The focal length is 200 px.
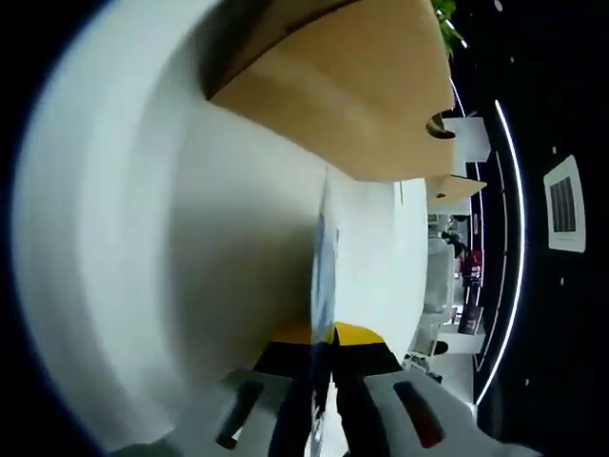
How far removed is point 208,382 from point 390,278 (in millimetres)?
282

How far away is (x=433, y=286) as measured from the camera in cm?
86.2

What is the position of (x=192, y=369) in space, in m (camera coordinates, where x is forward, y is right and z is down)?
(0.061, -0.056, 0.062)

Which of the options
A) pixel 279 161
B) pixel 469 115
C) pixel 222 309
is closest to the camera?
pixel 222 309

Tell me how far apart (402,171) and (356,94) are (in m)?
0.101

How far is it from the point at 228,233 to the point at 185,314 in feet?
0.136

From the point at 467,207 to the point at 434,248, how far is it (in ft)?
0.979

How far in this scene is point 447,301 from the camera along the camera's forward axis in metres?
0.772

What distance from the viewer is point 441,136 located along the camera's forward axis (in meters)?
0.089

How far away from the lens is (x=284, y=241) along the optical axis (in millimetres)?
113

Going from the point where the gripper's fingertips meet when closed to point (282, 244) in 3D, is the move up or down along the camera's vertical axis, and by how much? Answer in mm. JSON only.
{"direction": "up", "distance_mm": 49}

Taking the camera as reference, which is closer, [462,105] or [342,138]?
[342,138]

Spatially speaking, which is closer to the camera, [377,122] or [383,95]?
[383,95]

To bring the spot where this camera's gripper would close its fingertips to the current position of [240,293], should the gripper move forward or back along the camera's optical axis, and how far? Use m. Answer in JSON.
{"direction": "back", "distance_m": 0.040}

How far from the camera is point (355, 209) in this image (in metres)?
0.189

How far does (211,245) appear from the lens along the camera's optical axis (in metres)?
0.077

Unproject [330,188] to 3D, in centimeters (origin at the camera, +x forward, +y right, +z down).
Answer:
(15.2, 1.0, -3.4)

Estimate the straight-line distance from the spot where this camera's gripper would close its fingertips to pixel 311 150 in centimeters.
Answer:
11.3

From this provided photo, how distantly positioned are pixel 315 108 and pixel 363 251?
0.507 feet

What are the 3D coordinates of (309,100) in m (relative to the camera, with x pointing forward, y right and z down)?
(0.074, -0.003, -0.058)

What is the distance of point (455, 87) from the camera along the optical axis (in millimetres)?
3133

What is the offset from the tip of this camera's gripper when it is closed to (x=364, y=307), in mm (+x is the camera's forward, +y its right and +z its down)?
(82, 42, 28)

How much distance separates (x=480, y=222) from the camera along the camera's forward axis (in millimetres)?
3575

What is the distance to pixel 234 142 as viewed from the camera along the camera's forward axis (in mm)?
85

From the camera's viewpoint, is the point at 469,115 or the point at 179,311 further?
the point at 469,115

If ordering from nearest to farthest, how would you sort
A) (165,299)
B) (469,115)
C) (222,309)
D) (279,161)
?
(165,299) → (222,309) → (279,161) → (469,115)

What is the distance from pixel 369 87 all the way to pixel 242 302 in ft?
0.364
